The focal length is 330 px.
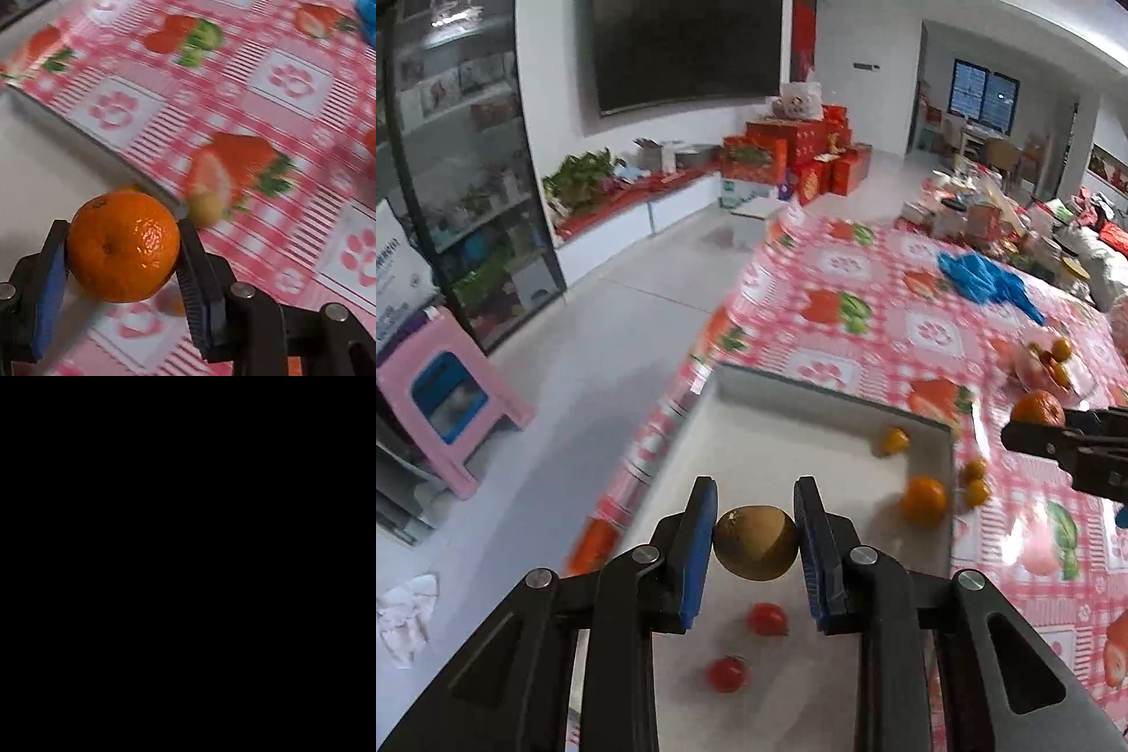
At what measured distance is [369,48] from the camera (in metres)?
0.320

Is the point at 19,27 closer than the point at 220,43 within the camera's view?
No

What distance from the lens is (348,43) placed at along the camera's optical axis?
0.325 meters

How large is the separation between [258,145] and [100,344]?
7.80 inches

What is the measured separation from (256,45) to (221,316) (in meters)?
0.315

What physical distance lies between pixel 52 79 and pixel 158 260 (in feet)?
0.947

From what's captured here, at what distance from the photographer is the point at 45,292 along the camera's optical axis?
7.3 centimetres

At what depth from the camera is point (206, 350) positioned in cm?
7.2

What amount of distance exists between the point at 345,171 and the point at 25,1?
1.514 meters

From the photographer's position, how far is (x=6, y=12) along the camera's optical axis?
1.149 metres

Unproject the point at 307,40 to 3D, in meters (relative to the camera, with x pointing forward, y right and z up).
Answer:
(0.327, 0.144, 0.160)

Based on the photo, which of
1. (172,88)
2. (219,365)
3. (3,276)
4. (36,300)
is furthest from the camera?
(172,88)

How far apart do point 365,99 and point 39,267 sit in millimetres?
323

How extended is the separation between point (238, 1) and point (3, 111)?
0.314 meters

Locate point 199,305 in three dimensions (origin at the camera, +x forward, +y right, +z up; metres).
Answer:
(0.079, 0.004, -0.029)

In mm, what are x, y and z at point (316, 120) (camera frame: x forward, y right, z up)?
(278, 120, 57)

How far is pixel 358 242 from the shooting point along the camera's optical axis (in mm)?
230

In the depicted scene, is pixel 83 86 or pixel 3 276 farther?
pixel 83 86

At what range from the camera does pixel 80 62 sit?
0.323 meters

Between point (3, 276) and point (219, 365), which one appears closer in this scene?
point (219, 365)

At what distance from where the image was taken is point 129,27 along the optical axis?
0.348 metres

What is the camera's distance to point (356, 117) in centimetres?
27.9

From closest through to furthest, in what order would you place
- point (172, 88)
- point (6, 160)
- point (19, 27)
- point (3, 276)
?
point (3, 276), point (6, 160), point (172, 88), point (19, 27)
